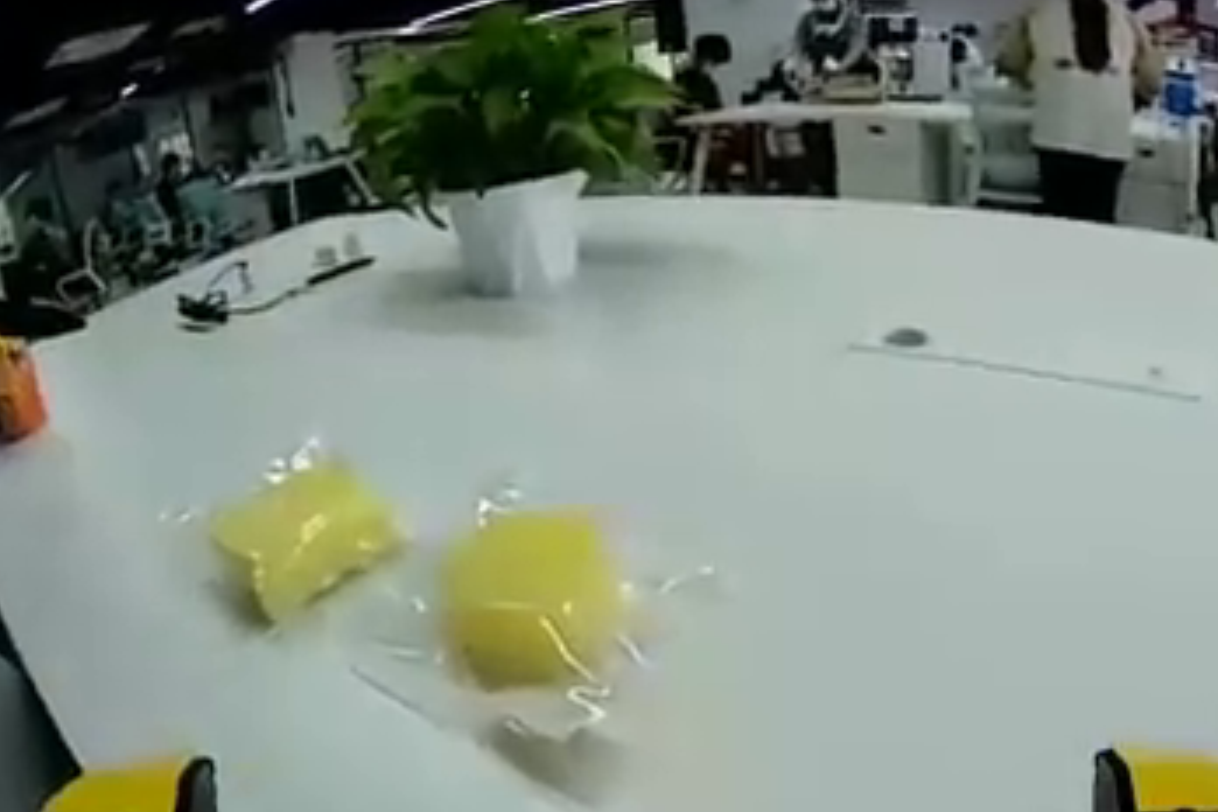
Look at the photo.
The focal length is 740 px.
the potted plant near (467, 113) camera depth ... 0.70 m
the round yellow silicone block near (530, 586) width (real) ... 0.08 m
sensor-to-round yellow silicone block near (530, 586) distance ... 0.30 m
